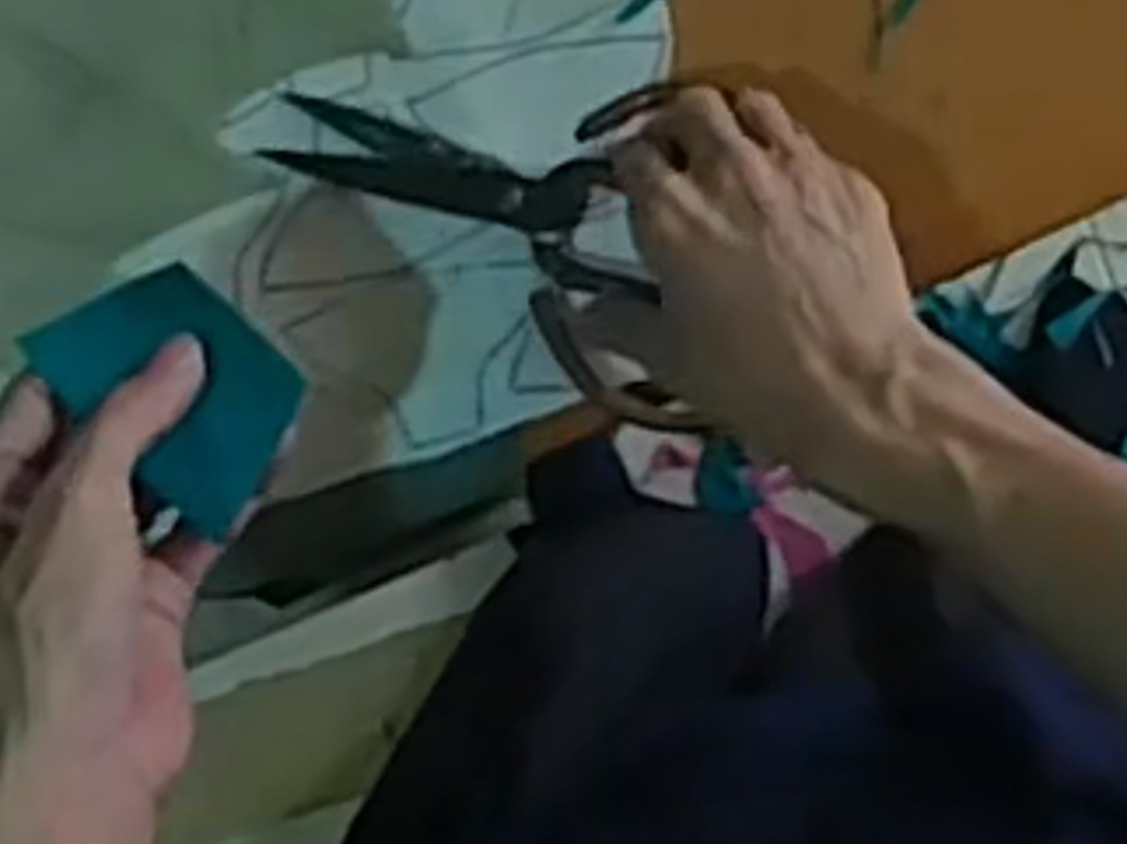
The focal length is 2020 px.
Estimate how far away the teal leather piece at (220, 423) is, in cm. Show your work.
Edge pixels: (53, 319), (224, 545)
Physical span ≈ 8.3 cm
Span in pixels = √((224 - 53)² + (545 - 319)²) = 283 px
Distance from the camera = focal length · physical span / span in pixels = 2020 · 8.3 / 283 = 59.2 cm
